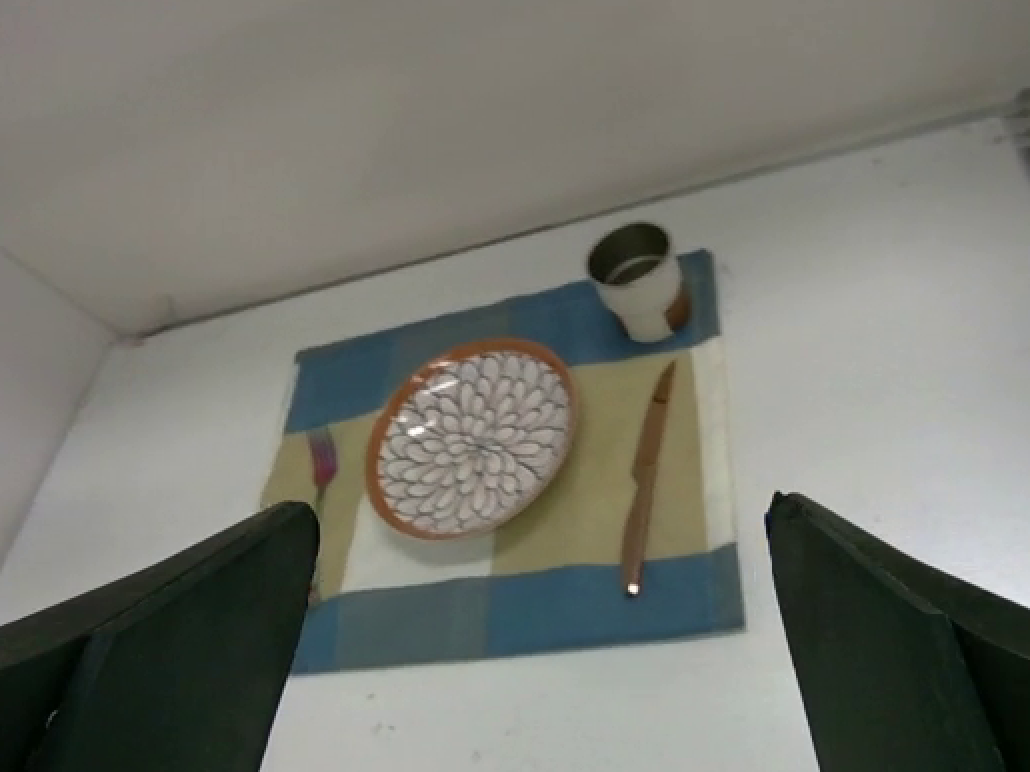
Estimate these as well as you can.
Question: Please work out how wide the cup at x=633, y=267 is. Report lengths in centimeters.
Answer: Just about 7.1 cm.

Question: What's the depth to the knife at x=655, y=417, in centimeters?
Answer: Looks like 65.8 cm.

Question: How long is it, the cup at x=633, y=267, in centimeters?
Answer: Around 10.3 cm long.

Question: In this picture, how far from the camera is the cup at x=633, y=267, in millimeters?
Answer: About 699 mm from the camera.

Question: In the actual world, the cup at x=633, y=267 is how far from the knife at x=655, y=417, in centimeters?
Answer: Close to 13.9 cm.

